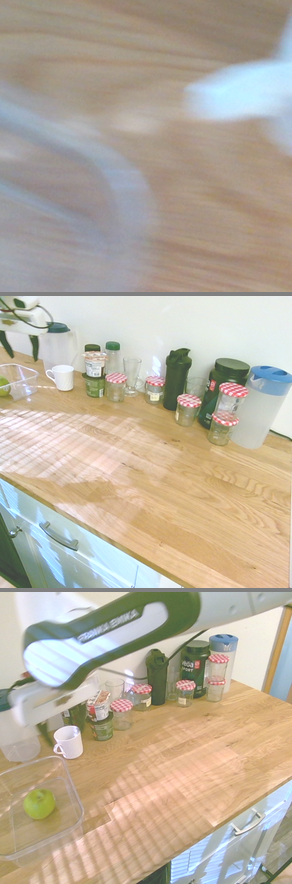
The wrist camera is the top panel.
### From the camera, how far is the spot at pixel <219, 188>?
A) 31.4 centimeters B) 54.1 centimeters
A)

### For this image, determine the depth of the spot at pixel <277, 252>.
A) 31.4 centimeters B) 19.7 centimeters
A)

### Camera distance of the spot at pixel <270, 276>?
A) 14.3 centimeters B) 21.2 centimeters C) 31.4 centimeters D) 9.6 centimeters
C)

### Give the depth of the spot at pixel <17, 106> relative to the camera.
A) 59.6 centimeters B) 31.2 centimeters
B)

